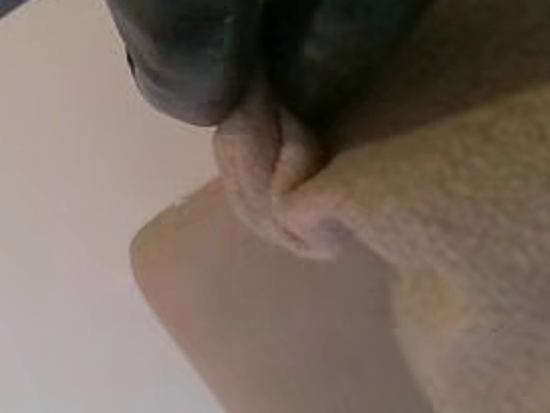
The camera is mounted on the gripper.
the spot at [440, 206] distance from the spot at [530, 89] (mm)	14
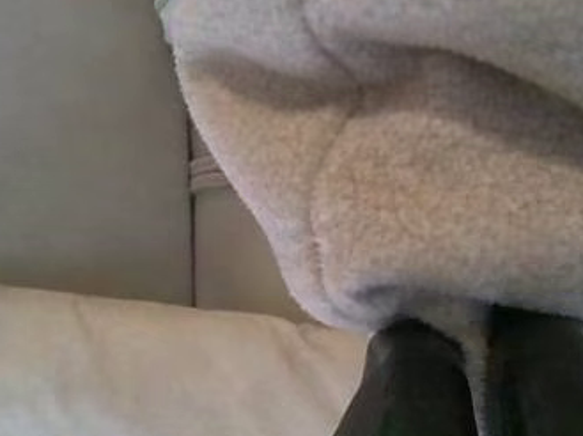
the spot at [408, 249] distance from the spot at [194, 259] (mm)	821
